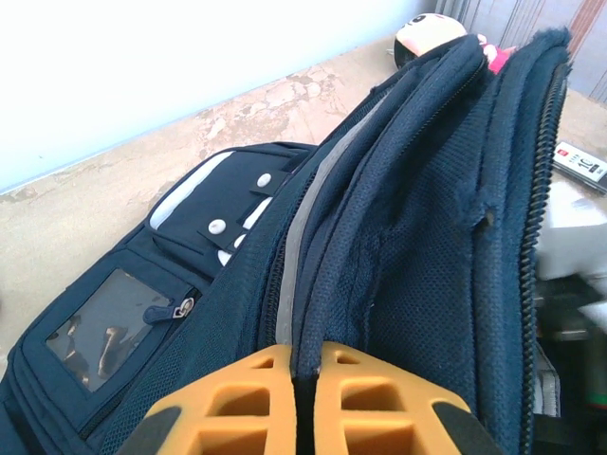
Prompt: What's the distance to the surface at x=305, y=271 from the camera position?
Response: 9 cm

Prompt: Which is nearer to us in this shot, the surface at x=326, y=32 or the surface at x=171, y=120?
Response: the surface at x=171, y=120

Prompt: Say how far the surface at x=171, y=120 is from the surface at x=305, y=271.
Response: 56 cm

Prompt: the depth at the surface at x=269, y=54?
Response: 62 cm

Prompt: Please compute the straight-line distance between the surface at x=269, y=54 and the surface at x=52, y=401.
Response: 56 cm

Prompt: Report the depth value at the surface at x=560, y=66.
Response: 9 cm

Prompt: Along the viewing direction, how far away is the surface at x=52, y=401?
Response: 28 cm

